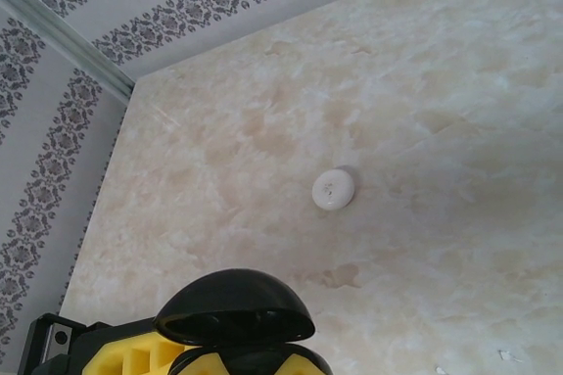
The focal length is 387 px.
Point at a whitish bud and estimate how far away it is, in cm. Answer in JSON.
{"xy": [332, 189], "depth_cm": 43.5}
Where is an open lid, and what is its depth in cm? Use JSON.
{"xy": [234, 312], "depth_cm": 9.9}
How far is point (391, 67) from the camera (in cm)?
47.5
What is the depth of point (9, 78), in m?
0.687
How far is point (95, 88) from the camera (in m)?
0.830
